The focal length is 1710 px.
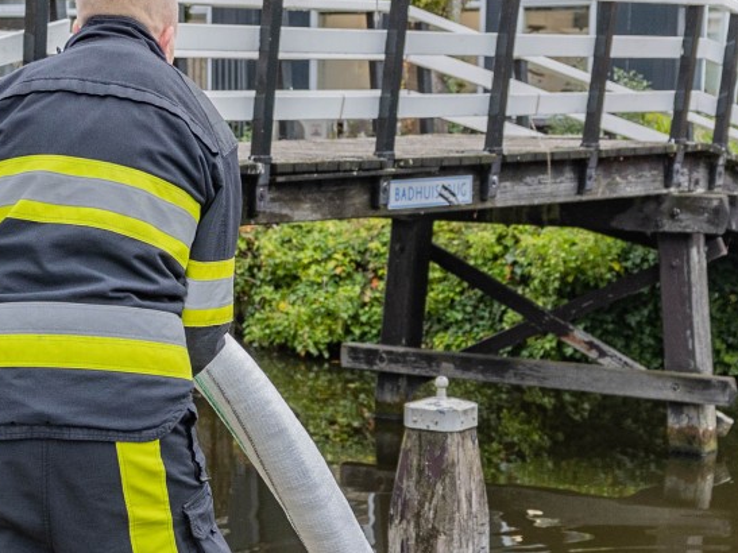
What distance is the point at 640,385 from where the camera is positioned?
12.0m

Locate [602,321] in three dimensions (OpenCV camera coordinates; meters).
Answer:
(2.11, 0.42, 15.69)

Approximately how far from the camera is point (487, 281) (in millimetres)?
13020

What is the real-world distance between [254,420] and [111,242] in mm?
557

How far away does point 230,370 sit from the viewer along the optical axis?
10.2 feet

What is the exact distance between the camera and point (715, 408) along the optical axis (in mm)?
12753

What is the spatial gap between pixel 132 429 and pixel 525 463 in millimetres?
9541

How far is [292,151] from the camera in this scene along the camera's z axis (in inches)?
400

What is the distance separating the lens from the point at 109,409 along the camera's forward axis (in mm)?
2667

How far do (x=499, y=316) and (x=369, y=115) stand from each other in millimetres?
6199

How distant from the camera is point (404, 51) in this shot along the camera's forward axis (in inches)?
381

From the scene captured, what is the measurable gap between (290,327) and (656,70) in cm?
567

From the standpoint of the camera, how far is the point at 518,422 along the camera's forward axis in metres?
13.7

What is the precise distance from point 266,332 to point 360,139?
5.31m

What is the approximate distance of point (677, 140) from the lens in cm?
1211

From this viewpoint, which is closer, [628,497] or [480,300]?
[628,497]

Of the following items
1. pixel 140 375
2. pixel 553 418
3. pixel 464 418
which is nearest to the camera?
pixel 140 375

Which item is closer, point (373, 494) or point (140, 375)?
point (140, 375)

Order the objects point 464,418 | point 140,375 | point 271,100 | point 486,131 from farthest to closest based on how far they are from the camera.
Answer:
point 486,131 → point 271,100 → point 464,418 → point 140,375

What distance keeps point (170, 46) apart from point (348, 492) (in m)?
7.40

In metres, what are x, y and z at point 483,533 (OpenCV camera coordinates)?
(0.47, 1.05, 6.96)

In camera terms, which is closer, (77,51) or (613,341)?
(77,51)

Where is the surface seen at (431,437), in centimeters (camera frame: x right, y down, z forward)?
(25, 64, 681)
